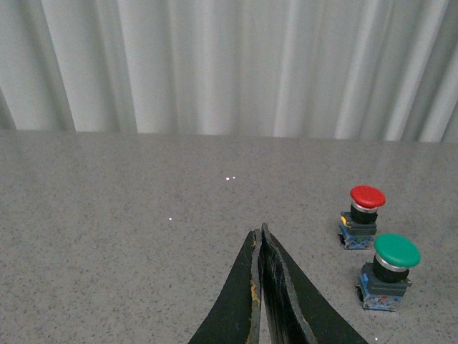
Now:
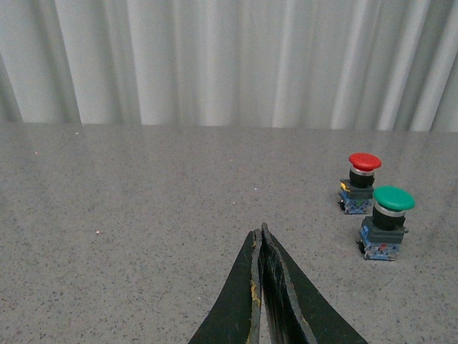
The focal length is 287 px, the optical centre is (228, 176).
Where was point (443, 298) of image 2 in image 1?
out of view
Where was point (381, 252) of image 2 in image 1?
[382, 303]
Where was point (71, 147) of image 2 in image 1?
[63, 161]
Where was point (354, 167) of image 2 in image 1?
[356, 203]
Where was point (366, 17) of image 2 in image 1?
[376, 22]
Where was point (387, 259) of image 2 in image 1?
[388, 309]
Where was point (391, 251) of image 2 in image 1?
[393, 302]
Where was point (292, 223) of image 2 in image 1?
hidden
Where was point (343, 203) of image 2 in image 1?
[343, 237]
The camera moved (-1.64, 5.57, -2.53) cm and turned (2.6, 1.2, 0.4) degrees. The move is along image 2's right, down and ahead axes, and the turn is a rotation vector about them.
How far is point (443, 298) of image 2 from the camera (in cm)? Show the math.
In image 1: out of view, so can't triangulate
Estimated depth ≈ 26.3 cm
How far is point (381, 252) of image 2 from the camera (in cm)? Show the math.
In image 1: (382, 303)
Lens distortion: small
Without the rotation = (382, 303) rotated by (-2.6, -1.2, -0.4) degrees = (378, 316)
Shift in y = 316 - 252 = 64 px
Pixels from centre = 316 - 176 = 140 px
Depth = (focal length * move down - pixels from centre * move ahead) / shift = (287 * 5.57 - 140 * (-2.53)) / 64 = (1598.59 - (-354.2)) / 64 = 1952.79 / 64 = 30.5 cm
